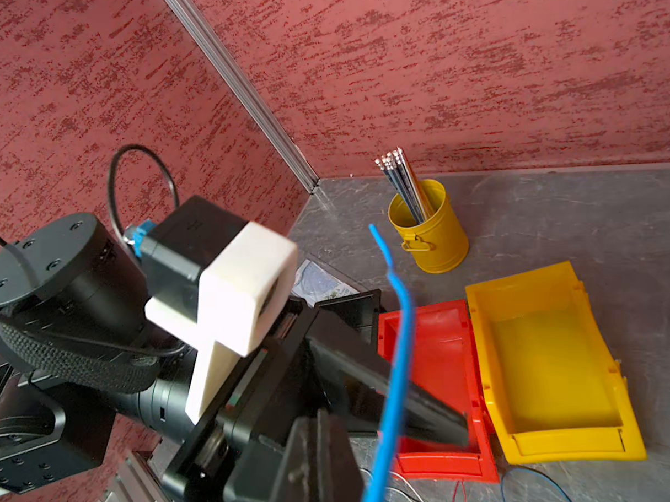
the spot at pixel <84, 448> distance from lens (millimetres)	209
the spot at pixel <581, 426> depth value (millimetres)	424
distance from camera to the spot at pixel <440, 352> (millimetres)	549
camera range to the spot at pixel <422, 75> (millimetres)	627
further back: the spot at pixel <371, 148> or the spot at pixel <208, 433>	spot at pixel <371, 148>
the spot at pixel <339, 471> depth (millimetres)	77
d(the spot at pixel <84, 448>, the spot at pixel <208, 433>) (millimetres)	106
